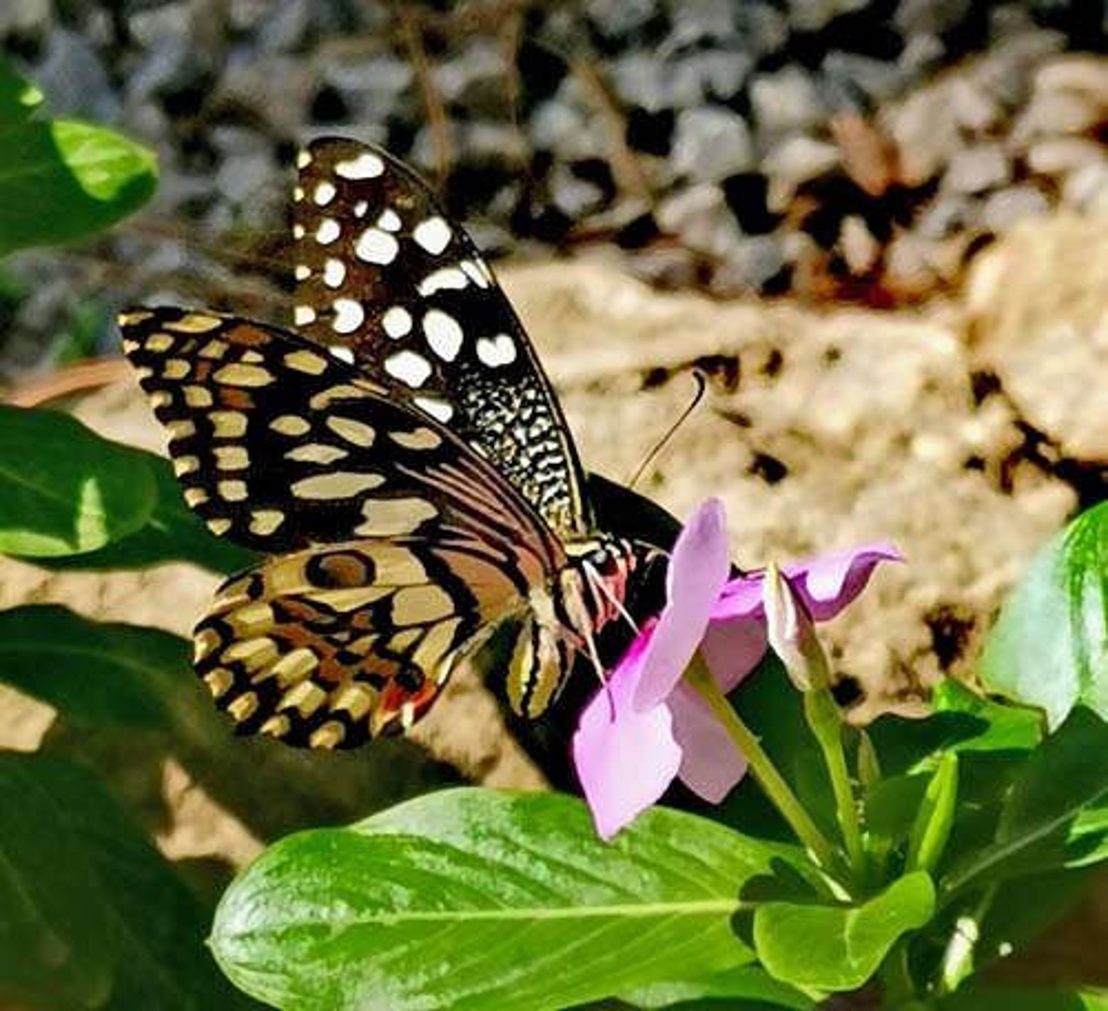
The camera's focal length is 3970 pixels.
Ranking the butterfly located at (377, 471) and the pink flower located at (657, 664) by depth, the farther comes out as the butterfly.
